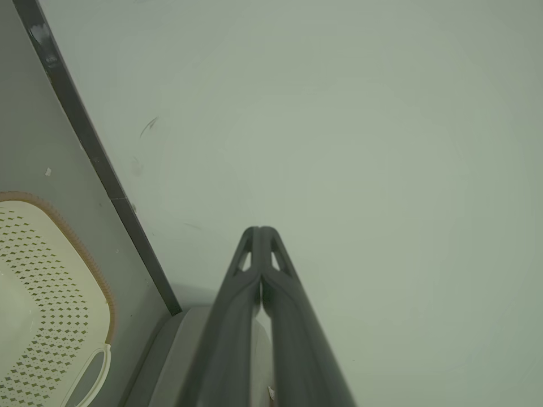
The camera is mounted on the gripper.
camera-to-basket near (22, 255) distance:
378 millimetres.
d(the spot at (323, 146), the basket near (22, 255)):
507 millimetres.
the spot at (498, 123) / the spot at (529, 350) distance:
704 millimetres.
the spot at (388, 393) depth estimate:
986 millimetres.
